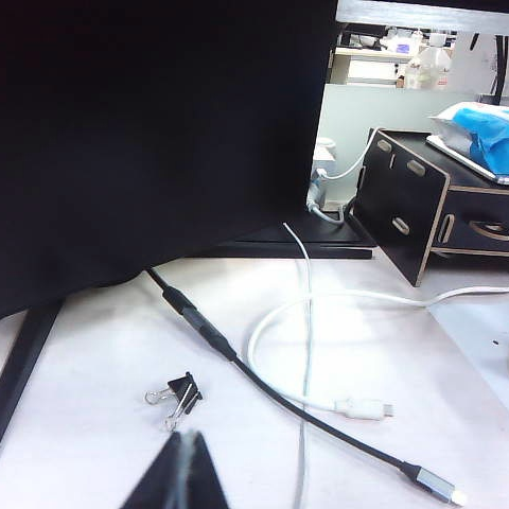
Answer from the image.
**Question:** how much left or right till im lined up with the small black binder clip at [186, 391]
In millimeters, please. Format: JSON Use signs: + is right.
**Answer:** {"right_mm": -25}

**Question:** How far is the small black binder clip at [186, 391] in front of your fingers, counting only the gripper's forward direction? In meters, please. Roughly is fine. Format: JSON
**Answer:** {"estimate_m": 0.17}

